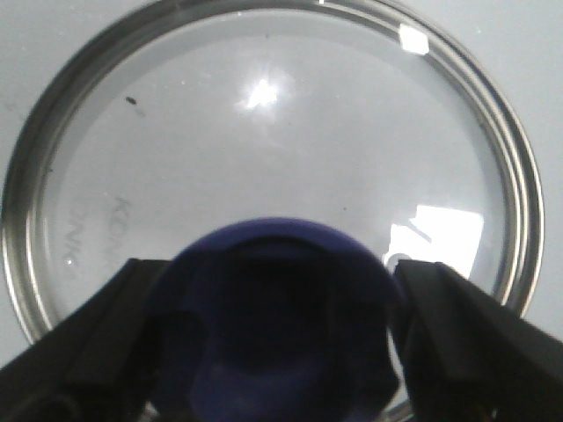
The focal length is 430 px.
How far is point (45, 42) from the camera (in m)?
0.13
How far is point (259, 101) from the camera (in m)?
0.14
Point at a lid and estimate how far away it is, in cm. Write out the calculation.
Position in the image: (206, 116)
Edges: (8, 174), (527, 145)
Size in pixels = sqrt((527 - 8)**2 + (174 - 145)**2) = 520 px
Real size ~ 16.6 cm
Distance from the camera = focal length * real size / size in pixels = 430 * 16.6 / 520 = 13.7 cm
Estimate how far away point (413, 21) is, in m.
0.13
